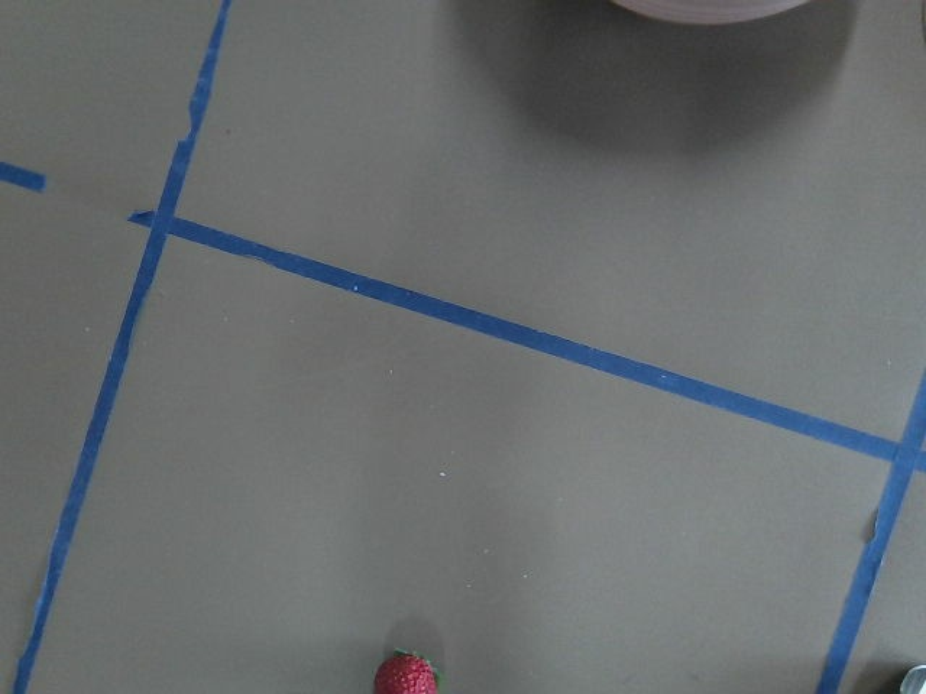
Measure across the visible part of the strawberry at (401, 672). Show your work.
Actual size ≈ 2.9 cm
Edges: (378, 672), (436, 672)
Size in the image = 436 - 378 = 58 px
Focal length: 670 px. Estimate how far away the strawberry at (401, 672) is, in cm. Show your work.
Depth = focal length × actual size / size in the image = 670 × 2.9 / 58 = 33.5 cm
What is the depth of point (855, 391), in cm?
32.6
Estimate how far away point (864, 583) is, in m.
0.325
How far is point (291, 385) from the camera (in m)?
0.353
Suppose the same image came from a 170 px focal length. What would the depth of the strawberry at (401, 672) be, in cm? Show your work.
Depth = focal length × actual size / size in the image = 170 × 2.9 / 58 = 8.5 cm
